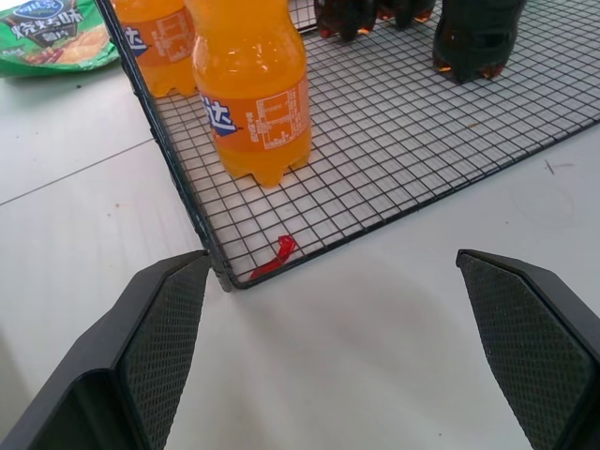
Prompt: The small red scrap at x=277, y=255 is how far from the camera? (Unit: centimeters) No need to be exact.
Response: 21 centimeters

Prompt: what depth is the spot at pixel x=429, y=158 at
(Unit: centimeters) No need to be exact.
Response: 24 centimeters

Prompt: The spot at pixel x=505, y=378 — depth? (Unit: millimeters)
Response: 81 millimeters

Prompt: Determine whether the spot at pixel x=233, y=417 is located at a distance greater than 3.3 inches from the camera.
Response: yep

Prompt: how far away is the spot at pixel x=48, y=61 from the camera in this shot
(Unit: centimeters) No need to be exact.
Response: 36 centimeters

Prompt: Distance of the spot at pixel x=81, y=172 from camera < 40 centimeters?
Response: yep

